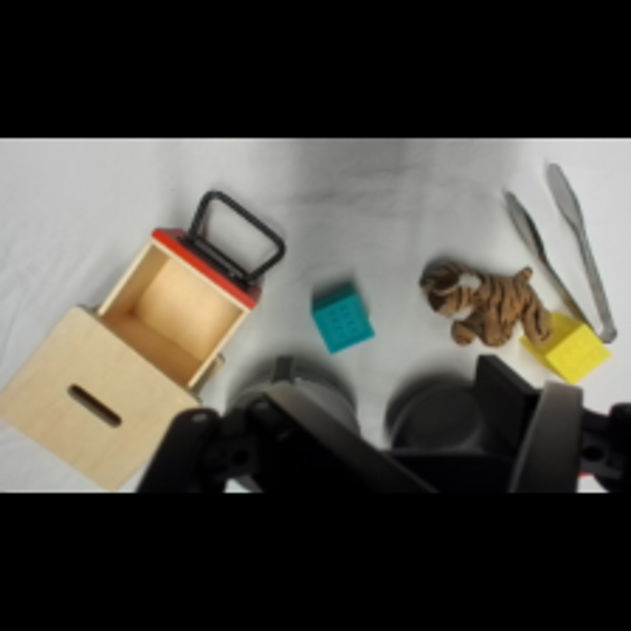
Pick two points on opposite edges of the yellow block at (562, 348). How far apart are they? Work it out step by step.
Physical size ≈ 6.3 cm
Edges: (547, 365), (586, 325)
Size in pixels = √((586 - 547)² + (365 - 325)²) = 56 px
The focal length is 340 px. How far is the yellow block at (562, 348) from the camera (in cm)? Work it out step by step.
Depth = focal length · physical size / size in pixels = 340 · 6.3 / 56 = 38.2 cm
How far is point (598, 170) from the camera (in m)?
0.39
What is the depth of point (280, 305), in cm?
42.9
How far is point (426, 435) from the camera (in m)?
0.47
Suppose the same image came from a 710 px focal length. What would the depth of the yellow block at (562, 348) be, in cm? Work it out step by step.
Depth = focal length · physical size / size in pixels = 710 · 6.3 / 56 = 79.9 cm
